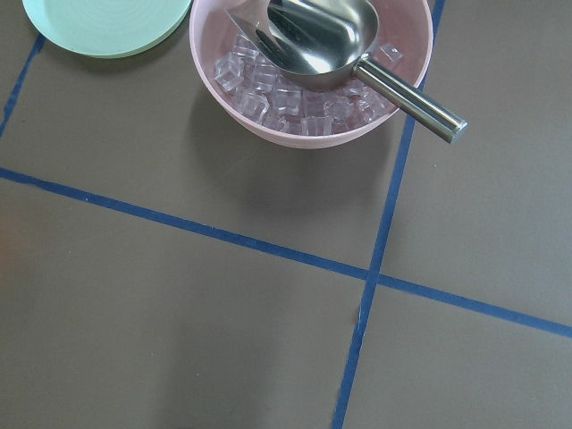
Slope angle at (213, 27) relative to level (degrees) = 65
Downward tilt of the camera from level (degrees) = 79
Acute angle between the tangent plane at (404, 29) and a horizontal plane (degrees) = 64
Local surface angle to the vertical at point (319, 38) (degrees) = 73
